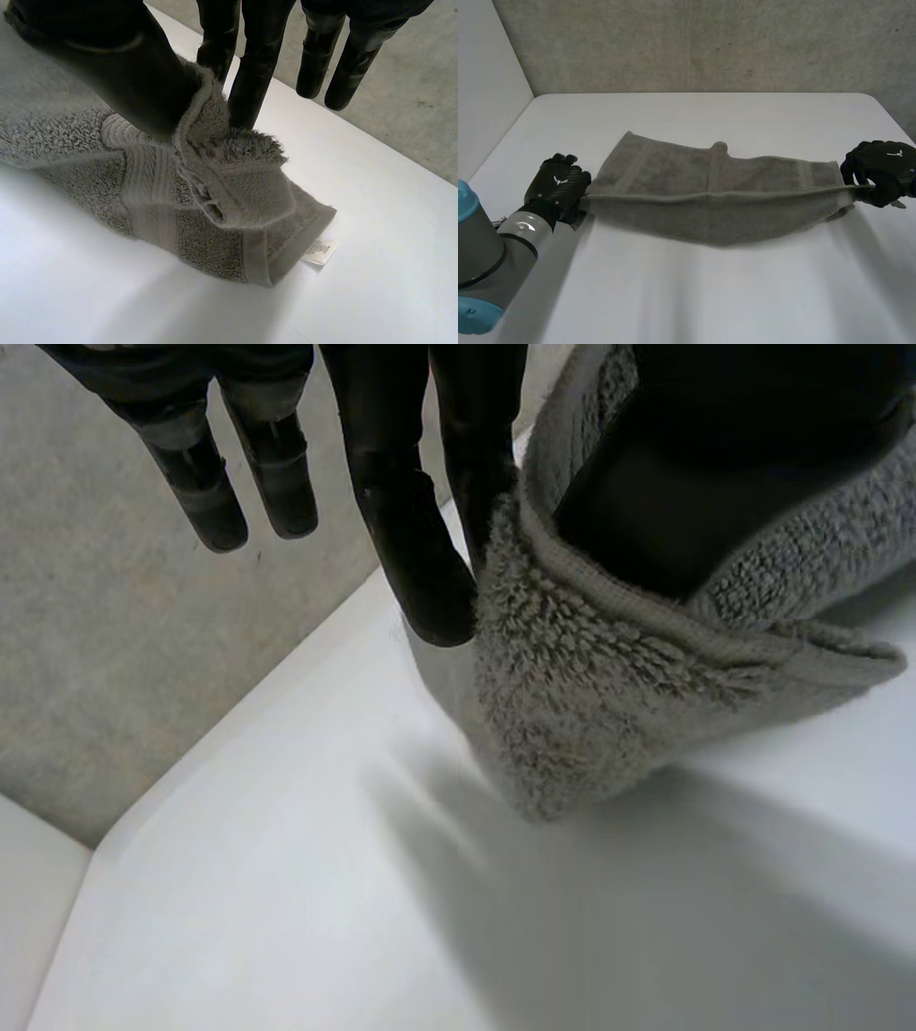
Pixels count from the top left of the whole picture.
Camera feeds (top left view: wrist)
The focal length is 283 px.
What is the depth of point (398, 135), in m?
0.616
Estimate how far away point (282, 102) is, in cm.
63.3
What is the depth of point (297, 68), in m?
0.688
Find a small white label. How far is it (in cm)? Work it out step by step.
Location: (318, 251)
Edge pixels: (310, 245), (329, 257)
Apparent span = √((329 - 310)² + (257 - 245)²) = 22 px
Physical span ≈ 3.1 cm
Depth = focal length · physical span / apparent span = 283 · 3.1 / 22 = 39.9 cm
